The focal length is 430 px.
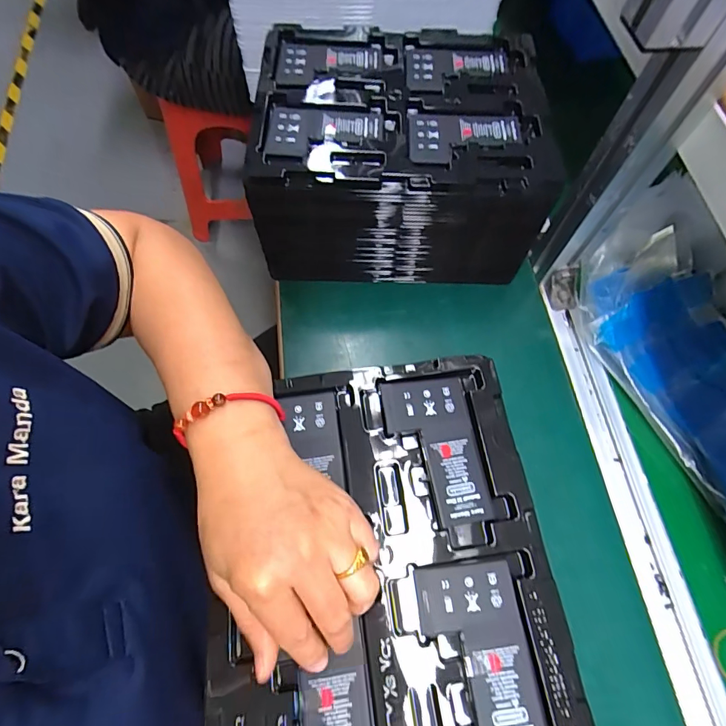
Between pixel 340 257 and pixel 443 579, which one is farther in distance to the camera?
pixel 340 257

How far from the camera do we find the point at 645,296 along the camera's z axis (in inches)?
17.32

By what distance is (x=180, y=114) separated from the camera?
3.346ft

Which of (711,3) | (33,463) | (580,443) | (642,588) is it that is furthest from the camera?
(580,443)

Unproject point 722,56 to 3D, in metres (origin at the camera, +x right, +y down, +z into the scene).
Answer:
(0.228, -0.194, 0.270)

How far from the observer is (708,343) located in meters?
0.45

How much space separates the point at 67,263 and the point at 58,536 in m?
0.16

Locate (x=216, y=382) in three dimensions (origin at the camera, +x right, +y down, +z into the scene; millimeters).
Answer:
(-93, 12, 270)

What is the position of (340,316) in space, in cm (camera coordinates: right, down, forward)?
(-2.6, -5.3, 48.3)

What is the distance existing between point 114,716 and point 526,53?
61.9cm

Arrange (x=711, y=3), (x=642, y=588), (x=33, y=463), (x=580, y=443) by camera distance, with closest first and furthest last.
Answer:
1. (x=33, y=463)
2. (x=711, y=3)
3. (x=642, y=588)
4. (x=580, y=443)

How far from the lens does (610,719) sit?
0.33 meters

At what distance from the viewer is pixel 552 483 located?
1.340 ft

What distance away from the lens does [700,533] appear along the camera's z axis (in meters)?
0.39

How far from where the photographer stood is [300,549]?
0.21 m

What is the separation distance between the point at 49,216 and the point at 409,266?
0.32m

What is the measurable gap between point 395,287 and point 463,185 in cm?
14.8

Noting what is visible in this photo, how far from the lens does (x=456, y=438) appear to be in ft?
1.01

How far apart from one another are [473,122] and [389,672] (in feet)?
1.45

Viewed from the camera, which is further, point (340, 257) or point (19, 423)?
point (340, 257)

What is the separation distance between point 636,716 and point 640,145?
0.44 metres

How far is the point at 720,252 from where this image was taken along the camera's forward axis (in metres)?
0.47

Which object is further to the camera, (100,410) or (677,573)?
(677,573)
